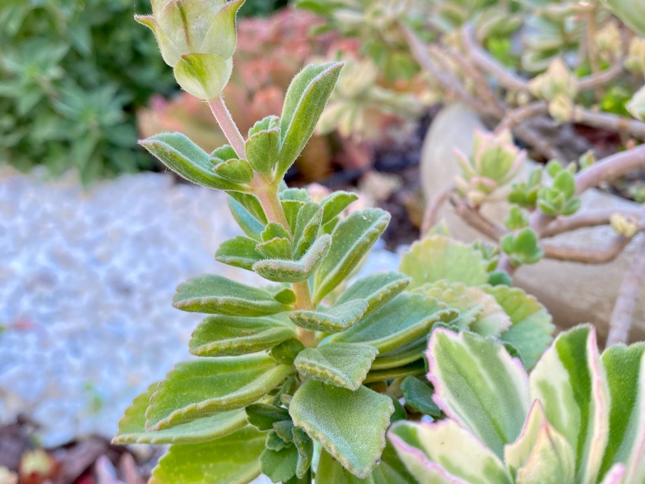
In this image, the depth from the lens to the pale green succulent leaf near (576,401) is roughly 0.160 m.
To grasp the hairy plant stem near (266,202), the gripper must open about 0.003 m.
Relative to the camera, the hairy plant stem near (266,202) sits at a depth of 0.179 m.
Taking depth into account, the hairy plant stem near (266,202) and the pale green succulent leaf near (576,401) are 0.062 m apart.
